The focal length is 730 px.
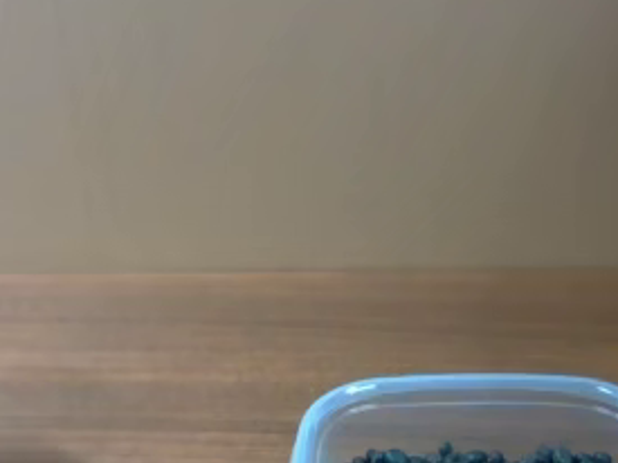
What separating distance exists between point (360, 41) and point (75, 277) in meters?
0.316

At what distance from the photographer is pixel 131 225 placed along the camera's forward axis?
63.8cm

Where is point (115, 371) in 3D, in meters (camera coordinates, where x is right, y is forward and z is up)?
(-0.131, 0.496, -0.096)

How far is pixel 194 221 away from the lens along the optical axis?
632mm

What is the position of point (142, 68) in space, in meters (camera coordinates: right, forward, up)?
(-0.130, 0.588, 0.127)

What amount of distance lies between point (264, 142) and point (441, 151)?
0.144 m

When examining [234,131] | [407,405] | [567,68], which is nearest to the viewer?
[407,405]

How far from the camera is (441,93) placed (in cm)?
57.5

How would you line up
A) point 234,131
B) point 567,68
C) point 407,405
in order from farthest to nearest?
point 234,131 > point 567,68 > point 407,405

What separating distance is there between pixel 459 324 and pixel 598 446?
0.710 feet

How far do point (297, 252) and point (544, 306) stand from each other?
0.694ft

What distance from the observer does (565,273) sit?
0.613 metres

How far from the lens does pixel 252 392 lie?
1.525ft

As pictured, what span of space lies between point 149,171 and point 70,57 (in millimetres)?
106

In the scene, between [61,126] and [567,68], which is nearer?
[567,68]

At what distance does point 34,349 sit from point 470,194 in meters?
0.360

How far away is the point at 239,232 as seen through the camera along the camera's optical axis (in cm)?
63.3

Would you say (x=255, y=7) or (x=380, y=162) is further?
(x=380, y=162)

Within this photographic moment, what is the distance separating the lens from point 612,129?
0.575m

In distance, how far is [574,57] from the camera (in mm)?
557

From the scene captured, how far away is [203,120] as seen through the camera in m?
0.599

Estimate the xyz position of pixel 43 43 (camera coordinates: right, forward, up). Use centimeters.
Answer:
(-20.6, 58.7, 14.6)

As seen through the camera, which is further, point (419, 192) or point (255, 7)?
point (419, 192)
